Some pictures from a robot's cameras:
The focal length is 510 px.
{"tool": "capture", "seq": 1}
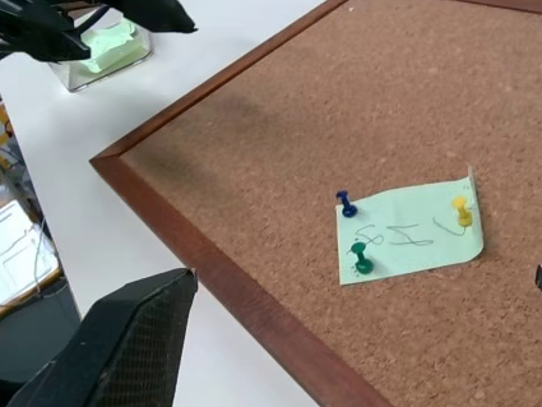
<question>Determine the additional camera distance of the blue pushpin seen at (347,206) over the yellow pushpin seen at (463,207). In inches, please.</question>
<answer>1.3</answer>
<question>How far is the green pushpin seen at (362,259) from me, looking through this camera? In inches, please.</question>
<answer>8.8</answer>
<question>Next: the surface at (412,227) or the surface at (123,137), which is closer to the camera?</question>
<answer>surface at (412,227)</answer>
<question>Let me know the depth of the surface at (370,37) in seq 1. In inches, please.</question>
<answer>14.8</answer>
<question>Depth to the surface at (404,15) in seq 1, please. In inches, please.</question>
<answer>15.1</answer>
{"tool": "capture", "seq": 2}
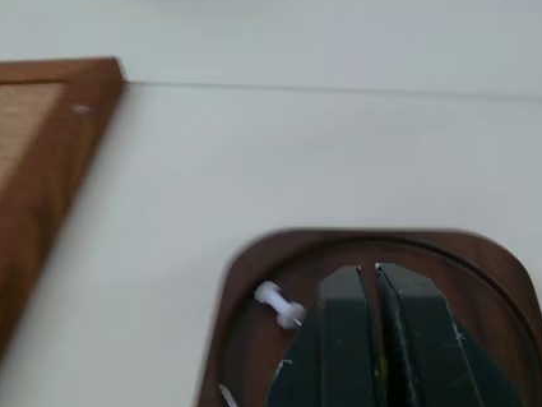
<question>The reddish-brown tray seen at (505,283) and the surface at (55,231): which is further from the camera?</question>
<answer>surface at (55,231)</answer>
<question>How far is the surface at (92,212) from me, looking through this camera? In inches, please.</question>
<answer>7.7</answer>
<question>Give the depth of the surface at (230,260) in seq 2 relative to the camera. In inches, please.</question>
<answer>6.8</answer>
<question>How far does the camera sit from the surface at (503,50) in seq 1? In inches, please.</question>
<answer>12.1</answer>
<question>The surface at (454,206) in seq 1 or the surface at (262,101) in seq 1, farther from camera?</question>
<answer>surface at (262,101) in seq 1</answer>
